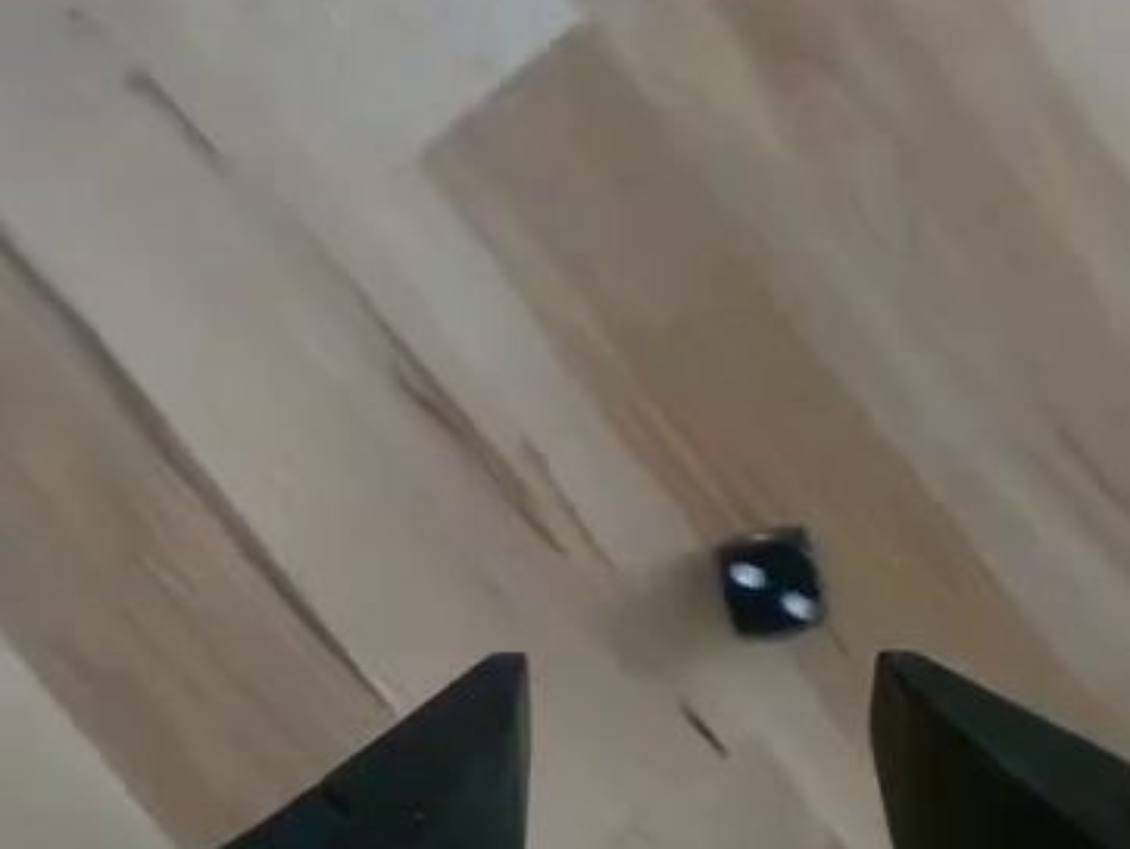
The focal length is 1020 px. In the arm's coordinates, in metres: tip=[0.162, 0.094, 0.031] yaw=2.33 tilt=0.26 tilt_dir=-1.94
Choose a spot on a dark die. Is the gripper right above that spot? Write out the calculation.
Dark die: at (766, 588)
Where the gripper would land: (724, 605)
Gap right in the image ≈ 0.006 m
Gap up in the image ≈ 0.002 m
Image right, in the arm's axes = (cos(yaw), sin(yaw)) = (cos(2.33), sin(2.33)) = (-0.688, 0.725)
Image up, in the arm's axes = (-sin(yaw), cos(yaw)) = (-0.725, -0.688)
Move = gap right × image right + gap up × image up = 0.006 × (-0.688, 0.725) + 0.002 × (-0.725, -0.688) = (-0.006, 0.003) m
New position = tip + move = (0.162, 0.094) + (-0.006, 0.003) = (0.156, 0.097) m
Length of the move = √((-0.006)² + 0.003²) = 0.007 m
Lined up (within 0.02 m)? 0.007 < 0.02, so yes
